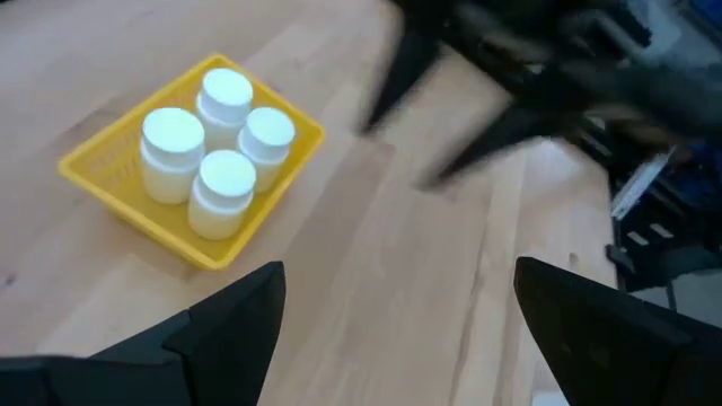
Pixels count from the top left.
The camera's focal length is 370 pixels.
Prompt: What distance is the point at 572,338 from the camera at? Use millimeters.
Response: 82 millimeters

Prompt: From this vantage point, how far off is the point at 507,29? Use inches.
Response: 6.8 inches

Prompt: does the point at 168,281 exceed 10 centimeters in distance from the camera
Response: yes

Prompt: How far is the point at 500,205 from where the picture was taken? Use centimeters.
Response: 47.9 centimeters

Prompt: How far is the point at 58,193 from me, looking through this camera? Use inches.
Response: 10.0 inches

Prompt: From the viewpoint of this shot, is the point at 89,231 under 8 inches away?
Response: no

